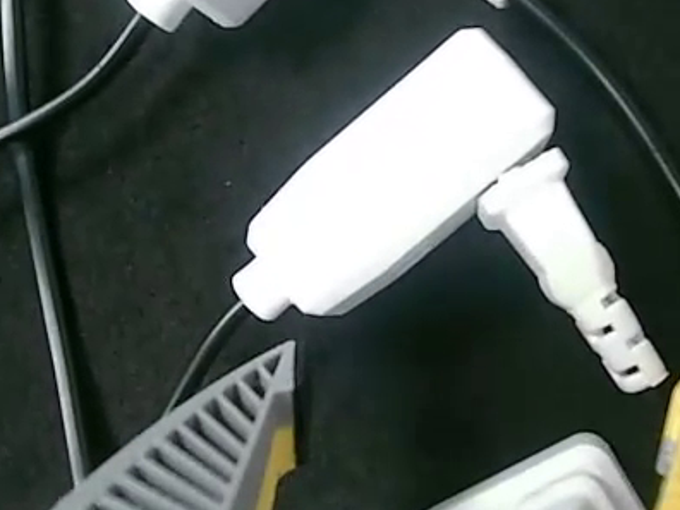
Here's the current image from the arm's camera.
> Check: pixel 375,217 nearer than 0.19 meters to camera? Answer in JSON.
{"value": true}
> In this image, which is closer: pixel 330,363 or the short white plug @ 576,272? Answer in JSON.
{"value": "short white plug @ 576,272"}
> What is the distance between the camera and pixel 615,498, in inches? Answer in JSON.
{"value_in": 4.6}
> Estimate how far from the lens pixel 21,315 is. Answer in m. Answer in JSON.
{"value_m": 0.162}
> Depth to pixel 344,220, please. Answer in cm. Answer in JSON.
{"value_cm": 11.7}
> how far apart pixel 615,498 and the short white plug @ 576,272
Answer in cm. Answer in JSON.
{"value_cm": 3.4}
